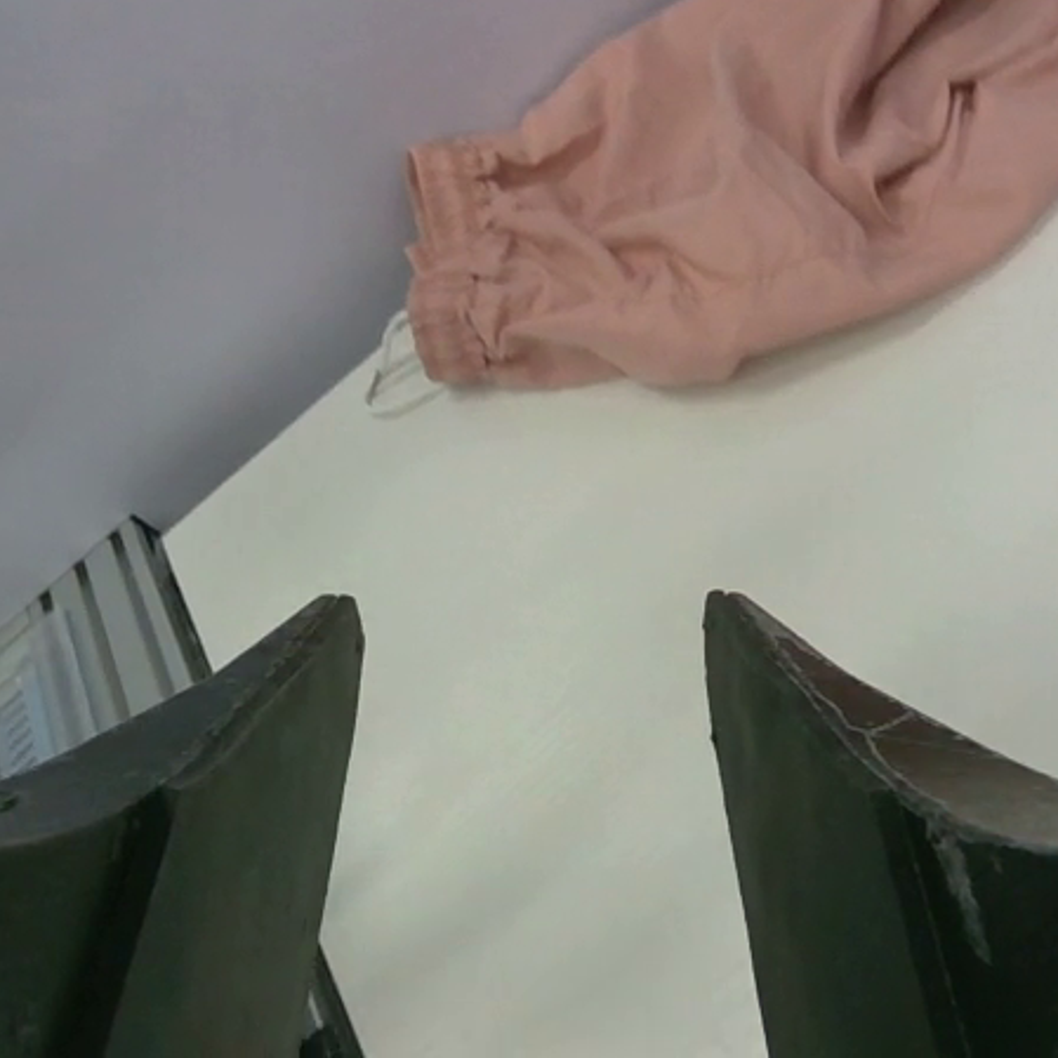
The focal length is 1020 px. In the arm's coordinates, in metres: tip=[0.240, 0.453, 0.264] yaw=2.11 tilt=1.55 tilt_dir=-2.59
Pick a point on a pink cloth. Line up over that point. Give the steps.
Pink cloth: at (795, 156)
Spot straight below the gripper: (870, 973)
Offset right in the picture ≈ 0.041 m (as if seen from straight overhead; perspective puts the point's pixel left of the landing spot)
Offset up in the picture ≈ 0.352 m
Picture right, in the arm's axes = (cos(yaw), sin(yaw)) = (cos(2.11), sin(2.11)) = (-0.513, 0.858)
Picture up, in the arm's axes = (-sin(yaw), cos(yaw)) = (-0.858, -0.513)
Move = offset right × picture right + offset up × picture up = 0.041 × (-0.513, 0.858) + 0.352 × (-0.858, -0.513) = (-0.323, -0.145) m
New position = tip + move = (0.240, 0.453) + (-0.323, -0.145) = (-0.083, 0.308) m
Length of the move = √((-0.323)² + (-0.145)²) = 0.354 m
Lined up already (within 0.02 m)? 0.354 ≥ 0.02, so no
